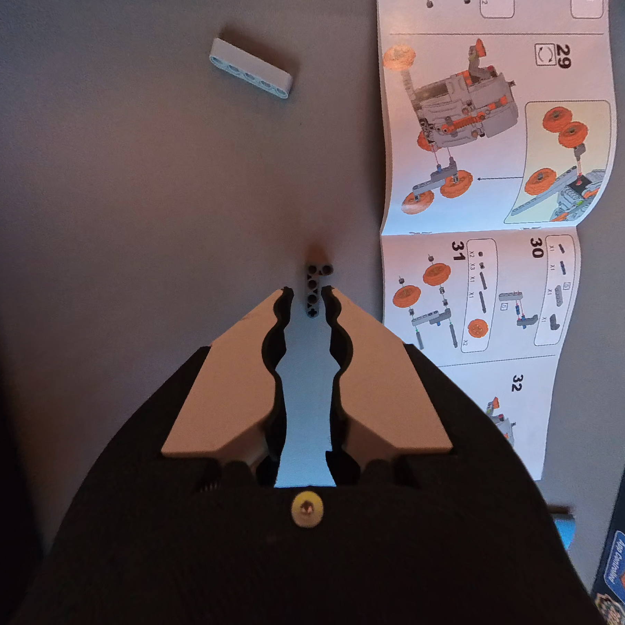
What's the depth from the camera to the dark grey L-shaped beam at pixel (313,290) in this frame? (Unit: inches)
6.2 inches
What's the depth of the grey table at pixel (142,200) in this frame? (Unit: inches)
5.7 inches
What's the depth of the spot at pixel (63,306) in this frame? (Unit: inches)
5.9 inches
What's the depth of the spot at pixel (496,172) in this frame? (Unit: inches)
5.7 inches
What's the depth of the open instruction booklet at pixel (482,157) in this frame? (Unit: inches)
5.6 inches
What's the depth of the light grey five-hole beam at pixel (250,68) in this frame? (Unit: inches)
5.2 inches
